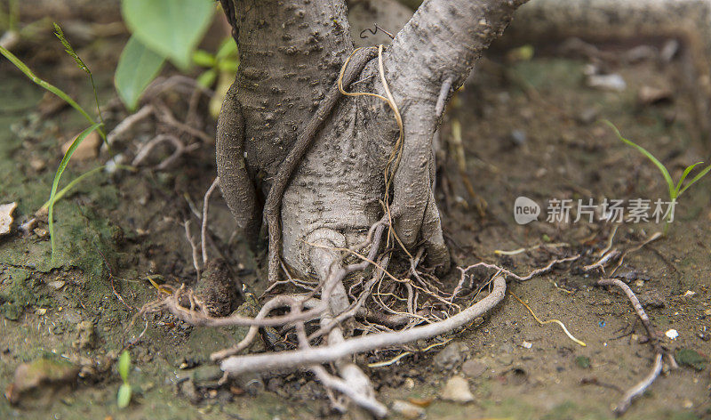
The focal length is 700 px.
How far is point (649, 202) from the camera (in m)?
0.499
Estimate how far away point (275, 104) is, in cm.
39.7
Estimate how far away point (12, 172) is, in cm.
46.3
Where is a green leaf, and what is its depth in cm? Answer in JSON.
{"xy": [58, 178], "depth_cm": 40.0}
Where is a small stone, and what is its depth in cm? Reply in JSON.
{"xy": [40, 378], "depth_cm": 33.8}
